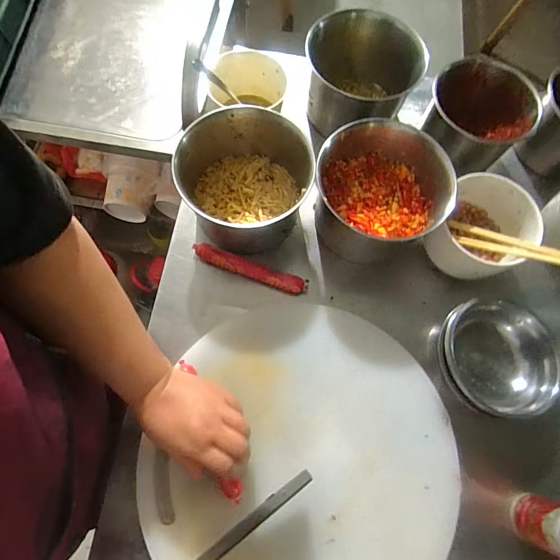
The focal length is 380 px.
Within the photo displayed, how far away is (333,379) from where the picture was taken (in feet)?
1.656

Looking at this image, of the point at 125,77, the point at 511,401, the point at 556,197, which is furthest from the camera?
the point at 125,77

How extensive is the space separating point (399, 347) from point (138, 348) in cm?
33.7

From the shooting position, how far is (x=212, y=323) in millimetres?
533

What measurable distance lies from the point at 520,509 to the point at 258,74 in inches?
28.57

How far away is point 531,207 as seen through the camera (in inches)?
20.93

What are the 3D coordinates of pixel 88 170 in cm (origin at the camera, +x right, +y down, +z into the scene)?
(-48.7, -27.9, 95.7)

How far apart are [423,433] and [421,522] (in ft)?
0.328

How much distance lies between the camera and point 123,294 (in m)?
0.377

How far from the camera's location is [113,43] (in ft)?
2.650

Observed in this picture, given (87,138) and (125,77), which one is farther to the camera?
(125,77)

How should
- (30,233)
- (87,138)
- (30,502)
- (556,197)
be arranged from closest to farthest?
1. (30,502)
2. (30,233)
3. (556,197)
4. (87,138)

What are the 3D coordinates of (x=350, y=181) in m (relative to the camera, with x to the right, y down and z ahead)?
(0.106, -0.148, 0.567)

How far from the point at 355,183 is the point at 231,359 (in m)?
0.316

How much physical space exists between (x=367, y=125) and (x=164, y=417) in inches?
17.67

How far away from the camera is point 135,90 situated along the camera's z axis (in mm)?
753

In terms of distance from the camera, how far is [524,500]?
1.542ft

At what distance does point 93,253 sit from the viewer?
1.167ft

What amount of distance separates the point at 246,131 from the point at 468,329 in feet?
1.377

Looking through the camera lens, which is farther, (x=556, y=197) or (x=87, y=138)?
(x=87, y=138)

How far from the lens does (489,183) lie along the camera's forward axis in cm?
52.3

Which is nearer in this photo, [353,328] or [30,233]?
[30,233]

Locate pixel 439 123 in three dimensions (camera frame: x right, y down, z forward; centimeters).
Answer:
(24.7, -24.2, 58.3)
